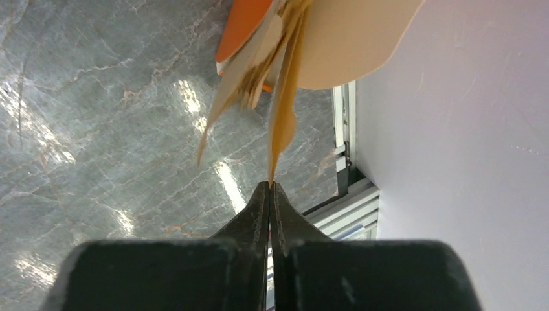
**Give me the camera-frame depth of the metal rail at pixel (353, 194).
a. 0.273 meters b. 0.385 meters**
b

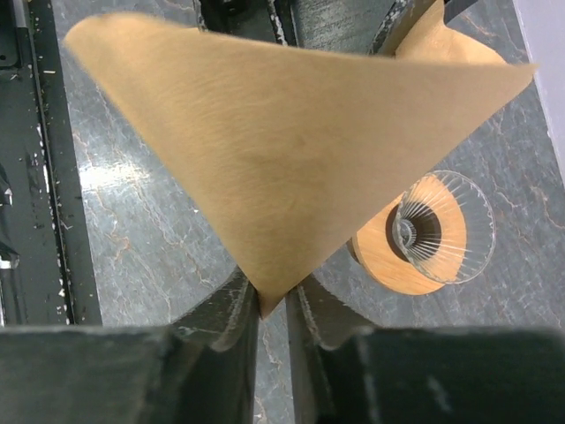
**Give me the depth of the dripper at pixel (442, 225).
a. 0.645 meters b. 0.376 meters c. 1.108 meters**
b

